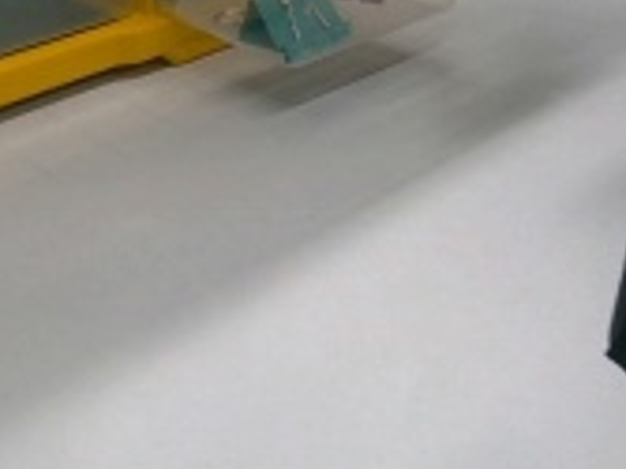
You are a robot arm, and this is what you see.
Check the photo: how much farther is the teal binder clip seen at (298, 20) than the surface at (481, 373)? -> 8.7cm more distance.
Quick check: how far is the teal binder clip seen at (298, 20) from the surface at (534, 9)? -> About 20.4cm apart.
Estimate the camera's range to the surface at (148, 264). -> Around 24.9cm.
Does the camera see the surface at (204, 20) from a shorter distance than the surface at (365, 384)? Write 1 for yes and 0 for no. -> 0
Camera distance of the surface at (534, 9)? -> 47.1cm, roughly.
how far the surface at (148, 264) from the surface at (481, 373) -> My estimate is 9.8cm.
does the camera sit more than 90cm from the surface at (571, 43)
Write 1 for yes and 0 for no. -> 0
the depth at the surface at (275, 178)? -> 29.9cm from the camera.
